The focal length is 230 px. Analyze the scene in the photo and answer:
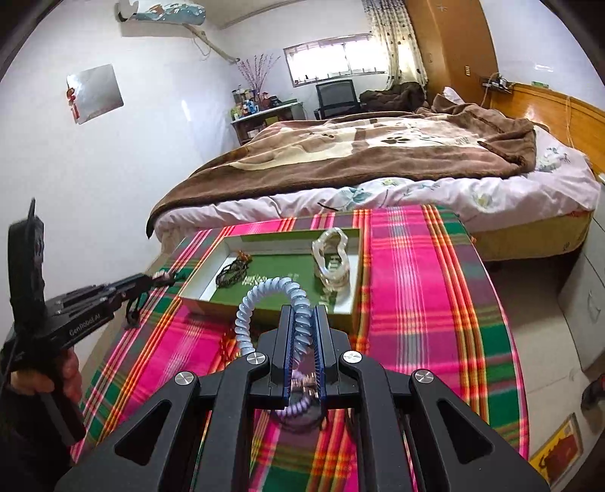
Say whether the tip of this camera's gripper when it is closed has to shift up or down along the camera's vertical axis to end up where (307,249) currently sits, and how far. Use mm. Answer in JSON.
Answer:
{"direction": "up", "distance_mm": 44}

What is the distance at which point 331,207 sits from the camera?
0.60 m

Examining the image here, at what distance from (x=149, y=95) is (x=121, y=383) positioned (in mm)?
1908

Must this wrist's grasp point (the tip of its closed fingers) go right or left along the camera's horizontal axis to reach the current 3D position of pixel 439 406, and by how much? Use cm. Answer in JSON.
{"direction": "right", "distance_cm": 4.3}

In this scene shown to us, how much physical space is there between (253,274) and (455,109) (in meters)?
1.81

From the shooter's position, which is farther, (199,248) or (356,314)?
(199,248)

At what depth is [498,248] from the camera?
1.675 ft

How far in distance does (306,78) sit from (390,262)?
280.4 centimetres

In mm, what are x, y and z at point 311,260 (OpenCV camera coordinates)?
(16, 9, 343)

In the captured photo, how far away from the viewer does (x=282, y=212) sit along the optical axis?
647mm

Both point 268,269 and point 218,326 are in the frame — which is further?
point 268,269

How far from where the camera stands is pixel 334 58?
6.460 feet

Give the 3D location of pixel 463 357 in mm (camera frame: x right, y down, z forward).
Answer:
(161, 102, 172)

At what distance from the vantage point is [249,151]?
1063 millimetres

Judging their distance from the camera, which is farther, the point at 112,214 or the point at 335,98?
the point at 335,98

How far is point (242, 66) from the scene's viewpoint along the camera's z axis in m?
2.10

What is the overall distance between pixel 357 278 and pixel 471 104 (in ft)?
5.93

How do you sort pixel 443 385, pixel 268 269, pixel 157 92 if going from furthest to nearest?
1. pixel 157 92
2. pixel 268 269
3. pixel 443 385

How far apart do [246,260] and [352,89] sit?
2.56 meters

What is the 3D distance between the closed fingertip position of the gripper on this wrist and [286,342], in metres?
0.04

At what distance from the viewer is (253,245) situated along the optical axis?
0.39 meters

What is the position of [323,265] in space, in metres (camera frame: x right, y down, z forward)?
(0.028, 0.014, 0.282)

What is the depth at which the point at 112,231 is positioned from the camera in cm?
107.0

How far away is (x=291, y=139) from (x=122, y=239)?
3.917ft

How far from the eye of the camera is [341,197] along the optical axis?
1.956 feet

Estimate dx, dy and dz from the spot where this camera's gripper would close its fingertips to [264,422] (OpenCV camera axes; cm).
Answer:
(-3.6, 12.4, 4.9)

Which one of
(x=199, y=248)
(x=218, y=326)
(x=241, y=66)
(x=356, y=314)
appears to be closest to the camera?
(x=356, y=314)
